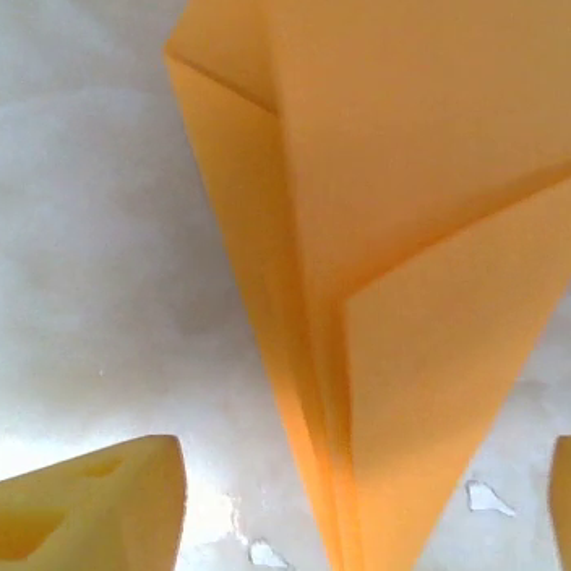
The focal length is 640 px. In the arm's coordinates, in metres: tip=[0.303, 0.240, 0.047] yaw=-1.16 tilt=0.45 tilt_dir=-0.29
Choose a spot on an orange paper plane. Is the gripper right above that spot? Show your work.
Orange paper plane: pixel (430, 156)
Going straight down, the gripper lands at: (313, 385)
Gap right in the image ≈ 0.025 m
Gap up in the image ≈ 0.046 m
Image right, in the arm's axes = (cos(yaw), sin(yaw)) = (cos(-1.16), sin(-1.16)) = (0.399, -0.917)
Image up, in the arm's axes = (-sin(yaw), cos(yaw)) = (0.917, 0.399)
Move = gap right · image right + gap up · image up = 0.025 · (0.399, -0.917) + 0.046 · (0.917, 0.399) = (0.052, -0.005) m
New position = tip + move = (0.303, 0.240) + (0.052, -0.005) = (0.355, 0.235) m
Length of the move = √(0.052² + (-0.005)²) = 0.052 m
Lined up (within 0.02 m)? 0.052 ≥ 0.02, so no
